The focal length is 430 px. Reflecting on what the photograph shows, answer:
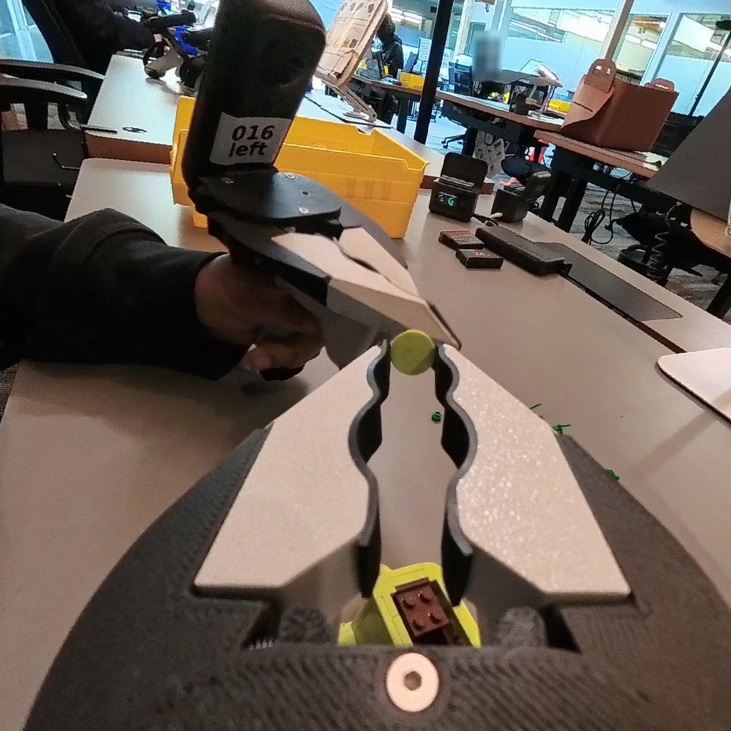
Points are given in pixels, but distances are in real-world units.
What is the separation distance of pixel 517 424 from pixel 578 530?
0.097 ft

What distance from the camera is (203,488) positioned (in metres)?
0.08

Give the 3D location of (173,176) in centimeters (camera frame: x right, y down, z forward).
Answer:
(-19.5, -19.7, 48.8)

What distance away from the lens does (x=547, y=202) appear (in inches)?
100.74

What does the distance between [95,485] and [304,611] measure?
219 millimetres

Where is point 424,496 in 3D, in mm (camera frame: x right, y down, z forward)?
(37, 78, 249)

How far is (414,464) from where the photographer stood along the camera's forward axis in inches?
10.57

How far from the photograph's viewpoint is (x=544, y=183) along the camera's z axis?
0.74 metres

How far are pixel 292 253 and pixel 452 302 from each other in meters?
0.29

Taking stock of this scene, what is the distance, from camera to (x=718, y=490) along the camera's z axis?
277mm

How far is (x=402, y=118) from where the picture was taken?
4.36 metres

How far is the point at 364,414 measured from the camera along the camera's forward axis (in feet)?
0.33

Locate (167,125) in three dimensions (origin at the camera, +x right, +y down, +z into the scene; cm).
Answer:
(-34.7, -43.0, 84.6)

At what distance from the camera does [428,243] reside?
0.61m

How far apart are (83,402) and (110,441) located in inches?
1.59

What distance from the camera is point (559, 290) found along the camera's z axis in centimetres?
54.8

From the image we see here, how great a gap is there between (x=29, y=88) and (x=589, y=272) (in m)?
1.00

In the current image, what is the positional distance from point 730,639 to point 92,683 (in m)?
0.08
